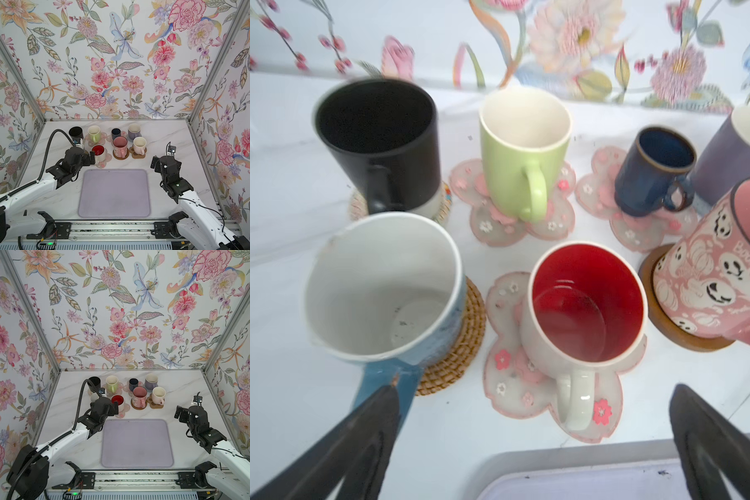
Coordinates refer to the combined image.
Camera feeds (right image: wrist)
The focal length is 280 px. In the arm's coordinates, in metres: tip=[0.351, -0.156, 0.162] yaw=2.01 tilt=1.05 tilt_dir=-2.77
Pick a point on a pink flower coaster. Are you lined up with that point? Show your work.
Pink flower coaster: pixel (510, 381)
Going straight down, the gripper lands at: (508, 424)
Offset right in the image: about 0.001 m
Offset up in the image: about 0.030 m
Image right, in the arm's axes = (cos(yaw), sin(yaw)) = (cos(2.01), sin(2.01)) = (-0.425, 0.905)
Image up, in the arm's axes = (-sin(yaw), cos(yaw)) = (-0.905, -0.425)
Move = offset right * image right + offset up * image up = 0.001 * (-0.425, 0.905) + 0.030 * (-0.905, -0.425) = (-0.028, -0.012) m
New position = tip + move = (0.351, -0.156) + (-0.028, -0.012) = (0.323, -0.168) m
Length of the move = sqrt((-0.028)^2 + (-0.012)^2) = 0.030 m
Lined up (within 0.02 m)? 0.030 >= 0.02, so no
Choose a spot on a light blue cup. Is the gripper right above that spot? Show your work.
Light blue cup: pixel (380, 285)
Going straight down, the gripper lands at: (508, 424)
Offset right in the image: about -0.099 m
Offset up in the image: about 0.080 m
Image right, in the arm's axes = (cos(yaw), sin(yaw)) = (cos(2.01), sin(2.01)) = (-0.425, 0.905)
Image up, in the arm's axes = (-sin(yaw), cos(yaw)) = (-0.905, -0.425)
Move = offset right * image right + offset up * image up = -0.099 * (-0.425, 0.905) + 0.080 * (-0.905, -0.425) = (-0.030, -0.124) m
New position = tip + move = (0.351, -0.156) + (-0.030, -0.124) = (0.321, -0.280) m
Length of the move = sqrt((-0.030)^2 + (-0.124)^2) = 0.128 m
Lined up (within 0.02 m)? 0.128 >= 0.02, so no
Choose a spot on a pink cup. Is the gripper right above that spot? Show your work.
Pink cup: pixel (744, 260)
Going straight down, the gripper lands at: (508, 424)
Offset right in the image: about 0.146 m
Offset up in the image: about 0.082 m
Image right, in the arm's axes = (cos(yaw), sin(yaw)) = (cos(2.01), sin(2.01)) = (-0.425, 0.905)
Image up, in the arm's axes = (-sin(yaw), cos(yaw)) = (-0.905, -0.425)
Move = offset right * image right + offset up * image up = 0.146 * (-0.425, 0.905) + 0.082 * (-0.905, -0.425) = (-0.136, 0.097) m
New position = tip + move = (0.351, -0.156) + (-0.136, 0.097) = (0.215, -0.059) m
Length of the move = sqrt((-0.136)^2 + 0.097^2) = 0.167 m
Lined up (within 0.02 m)? 0.167 >= 0.02, so no
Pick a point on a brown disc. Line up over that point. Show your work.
Brown disc: pixel (683, 338)
Going straight down, the gripper lands at: (508, 424)
Offset right in the image: about 0.163 m
Offset up in the image: about 0.066 m
Image right, in the arm's axes = (cos(yaw), sin(yaw)) = (cos(2.01), sin(2.01)) = (-0.425, 0.905)
Image up, in the arm's axes = (-sin(yaw), cos(yaw)) = (-0.905, -0.425)
Move = offset right * image right + offset up * image up = 0.163 * (-0.425, 0.905) + 0.066 * (-0.905, -0.425) = (-0.129, 0.119) m
New position = tip + move = (0.351, -0.156) + (-0.129, 0.119) = (0.222, -0.037) m
Length of the move = sqrt((-0.129)^2 + 0.119^2) = 0.176 m
Lined up before the move (within 0.02 m)? 0.176 >= 0.02, so no
